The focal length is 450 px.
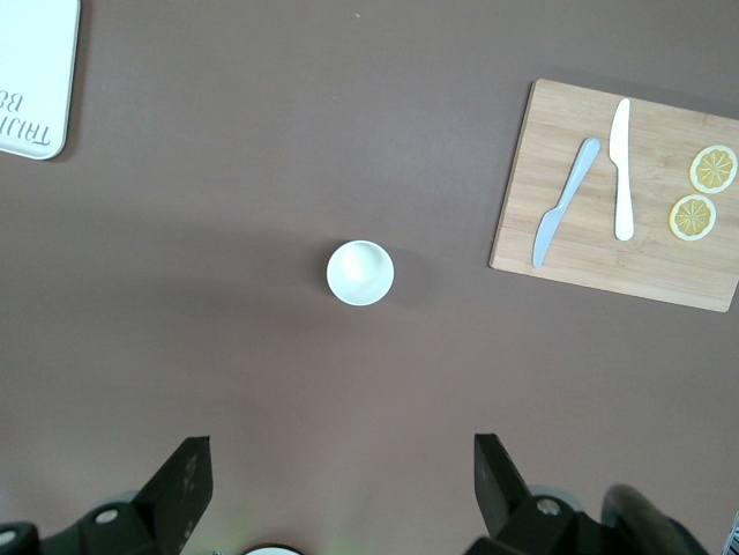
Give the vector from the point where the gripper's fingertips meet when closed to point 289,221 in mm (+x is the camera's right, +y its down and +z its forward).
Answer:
(-99, -136, 426)

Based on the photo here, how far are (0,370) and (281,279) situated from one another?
16.81 inches

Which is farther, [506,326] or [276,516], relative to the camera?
[276,516]

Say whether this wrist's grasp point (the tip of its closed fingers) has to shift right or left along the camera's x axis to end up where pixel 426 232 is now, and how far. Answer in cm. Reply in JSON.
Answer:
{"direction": "right", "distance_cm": 8.3}

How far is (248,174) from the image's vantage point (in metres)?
0.577

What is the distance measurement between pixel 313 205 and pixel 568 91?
35.2cm

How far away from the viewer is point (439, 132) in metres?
0.568

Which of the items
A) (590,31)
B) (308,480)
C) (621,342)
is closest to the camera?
(590,31)

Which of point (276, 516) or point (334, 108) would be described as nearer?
point (334, 108)

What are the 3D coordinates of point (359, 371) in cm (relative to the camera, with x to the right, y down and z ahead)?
(-1.8, 13.0, 63.2)

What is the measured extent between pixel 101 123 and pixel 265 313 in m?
0.320

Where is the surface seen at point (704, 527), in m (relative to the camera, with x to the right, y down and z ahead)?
(0.514, 0.384, 0.686)

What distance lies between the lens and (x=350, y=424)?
0.649m

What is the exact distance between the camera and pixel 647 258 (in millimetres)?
596

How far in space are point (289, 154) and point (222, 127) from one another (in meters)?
0.090

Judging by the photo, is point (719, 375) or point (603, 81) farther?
point (719, 375)

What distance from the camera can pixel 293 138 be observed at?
1.866ft

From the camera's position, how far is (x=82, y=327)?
61.8cm

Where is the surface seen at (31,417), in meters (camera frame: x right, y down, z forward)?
(-0.496, 0.202, 0.645)

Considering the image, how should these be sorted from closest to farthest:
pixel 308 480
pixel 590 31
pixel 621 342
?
pixel 590 31 → pixel 621 342 → pixel 308 480

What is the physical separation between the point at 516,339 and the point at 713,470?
1.223ft

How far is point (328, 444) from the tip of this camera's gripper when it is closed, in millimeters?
527

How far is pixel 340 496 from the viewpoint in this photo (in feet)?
2.206

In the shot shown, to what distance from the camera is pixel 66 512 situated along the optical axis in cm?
67.7

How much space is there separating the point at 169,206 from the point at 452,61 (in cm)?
40.7

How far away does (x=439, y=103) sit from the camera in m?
0.561

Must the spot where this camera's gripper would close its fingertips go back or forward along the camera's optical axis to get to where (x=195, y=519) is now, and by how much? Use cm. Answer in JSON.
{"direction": "back", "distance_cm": 3.0}
